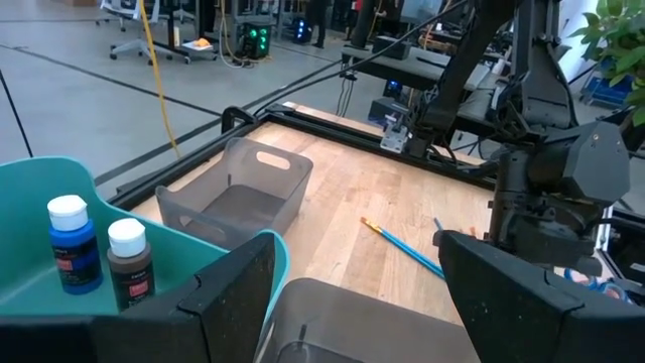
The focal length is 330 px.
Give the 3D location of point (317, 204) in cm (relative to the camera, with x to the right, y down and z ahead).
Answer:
(-1.2, 3.3, 54.0)

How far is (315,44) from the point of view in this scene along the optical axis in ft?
18.500

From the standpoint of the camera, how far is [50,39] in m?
3.751

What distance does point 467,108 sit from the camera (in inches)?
39.22

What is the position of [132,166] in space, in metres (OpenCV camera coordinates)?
(-1.207, -0.110, 2.031)

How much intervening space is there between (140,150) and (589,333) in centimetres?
250.5

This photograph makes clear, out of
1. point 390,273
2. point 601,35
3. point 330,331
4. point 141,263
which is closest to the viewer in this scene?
point 141,263

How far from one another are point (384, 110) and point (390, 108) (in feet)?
0.224

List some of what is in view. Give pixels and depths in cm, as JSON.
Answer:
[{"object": "thin blue brush", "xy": [408, 249], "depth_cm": 47.8}]

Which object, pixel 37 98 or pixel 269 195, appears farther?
pixel 37 98

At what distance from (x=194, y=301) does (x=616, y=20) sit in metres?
0.679

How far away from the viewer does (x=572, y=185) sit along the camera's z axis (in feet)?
0.960

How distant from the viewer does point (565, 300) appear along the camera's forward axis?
0.198 feet

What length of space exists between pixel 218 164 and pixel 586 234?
17.77 inches

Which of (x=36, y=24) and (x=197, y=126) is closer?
(x=197, y=126)

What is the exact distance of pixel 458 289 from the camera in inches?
3.70

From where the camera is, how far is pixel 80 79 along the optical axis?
2977 millimetres

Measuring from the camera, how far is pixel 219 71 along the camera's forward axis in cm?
396.5
